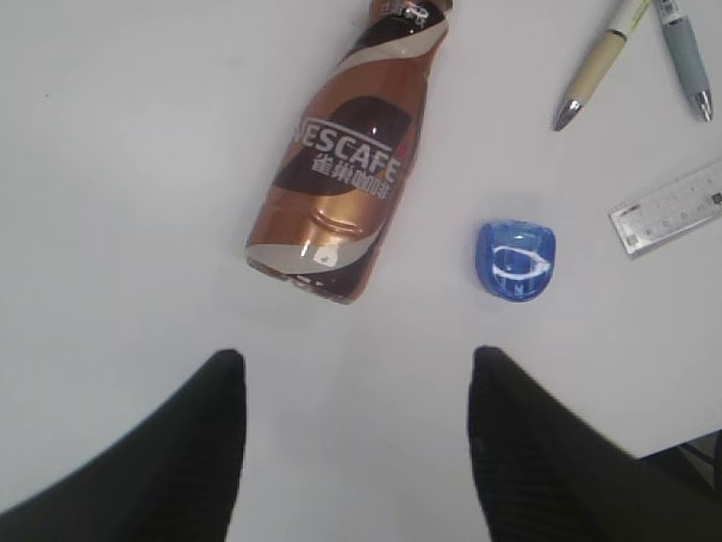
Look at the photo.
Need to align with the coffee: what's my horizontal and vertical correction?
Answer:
Approximately 0.001 metres to the left and 0.012 metres up.
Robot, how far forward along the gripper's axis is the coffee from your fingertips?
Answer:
Looks like 0.136 metres.
